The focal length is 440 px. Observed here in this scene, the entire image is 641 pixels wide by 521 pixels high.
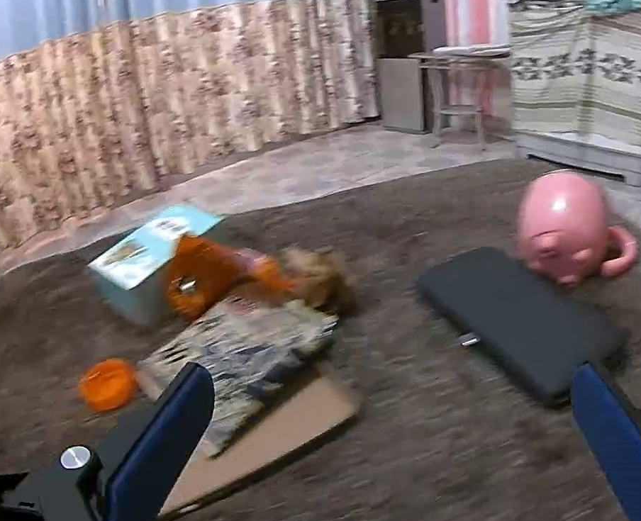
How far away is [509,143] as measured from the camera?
2.227 metres

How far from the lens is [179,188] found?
90.43 inches

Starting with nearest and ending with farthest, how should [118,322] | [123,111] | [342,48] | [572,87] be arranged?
[118,322]
[572,87]
[123,111]
[342,48]

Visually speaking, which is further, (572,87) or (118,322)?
(572,87)

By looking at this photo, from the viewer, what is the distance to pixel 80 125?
189.5 centimetres

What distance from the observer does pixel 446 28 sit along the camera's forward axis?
96.80 inches

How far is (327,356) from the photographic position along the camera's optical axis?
0.286 meters

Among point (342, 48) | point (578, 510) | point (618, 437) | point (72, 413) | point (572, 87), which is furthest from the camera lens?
point (342, 48)

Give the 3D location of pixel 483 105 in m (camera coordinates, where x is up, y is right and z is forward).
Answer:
(0.930, 0.954, 2.363)

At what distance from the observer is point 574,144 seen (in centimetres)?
173.4

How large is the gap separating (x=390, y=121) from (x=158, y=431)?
2.957 meters

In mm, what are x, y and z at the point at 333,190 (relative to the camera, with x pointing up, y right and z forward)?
(316, 57, 1964)

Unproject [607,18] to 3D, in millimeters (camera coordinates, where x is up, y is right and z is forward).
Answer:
(1033, 1173, 1346)

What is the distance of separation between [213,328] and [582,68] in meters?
1.961

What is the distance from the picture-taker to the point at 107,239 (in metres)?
0.482

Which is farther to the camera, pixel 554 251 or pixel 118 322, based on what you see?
pixel 118 322

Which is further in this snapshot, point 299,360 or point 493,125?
point 493,125

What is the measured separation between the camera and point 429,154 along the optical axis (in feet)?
7.451

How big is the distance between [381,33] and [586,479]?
292.2 cm

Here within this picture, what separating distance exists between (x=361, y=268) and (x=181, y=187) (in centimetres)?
215.4

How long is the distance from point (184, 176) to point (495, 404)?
2389mm

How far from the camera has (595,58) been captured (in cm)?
148.1

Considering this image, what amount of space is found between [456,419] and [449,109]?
8.352ft
